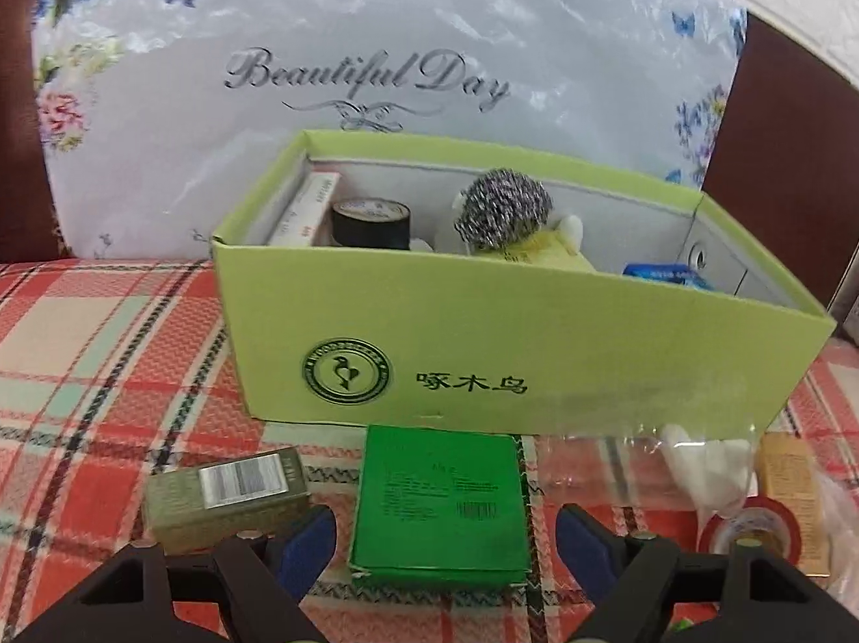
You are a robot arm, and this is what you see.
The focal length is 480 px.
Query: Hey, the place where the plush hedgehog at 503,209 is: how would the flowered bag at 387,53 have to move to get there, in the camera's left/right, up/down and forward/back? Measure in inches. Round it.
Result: right: 2, then down: 4, then forward: 0
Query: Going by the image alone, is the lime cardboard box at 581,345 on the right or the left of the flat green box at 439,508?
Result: right
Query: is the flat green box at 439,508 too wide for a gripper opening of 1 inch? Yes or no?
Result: yes
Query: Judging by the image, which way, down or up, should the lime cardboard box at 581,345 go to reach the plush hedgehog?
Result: up
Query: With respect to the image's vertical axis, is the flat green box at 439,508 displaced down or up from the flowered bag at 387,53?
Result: down
